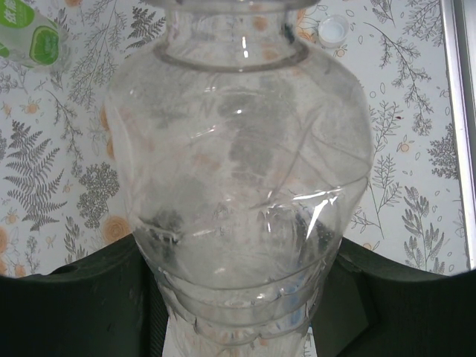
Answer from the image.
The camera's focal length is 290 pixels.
The separation between the fingertips and the plain colourless bottle seen at 238,171 measures 185 millimeters.
Counting only the direction the gripper points, the green-tinted bottle seen at 30,38 is ahead of the jaw tips by 245 millimeters.
The distance from the camera to the cap seen at 334,30 is 304 millimeters.
The horizontal offset in the image from the tool tip to the cap seen at 334,30 is 100 millimeters to the right.
The side offset from the fingertips to the green-tinted bottle seen at 30,38 works out to 235 millimeters to the left.
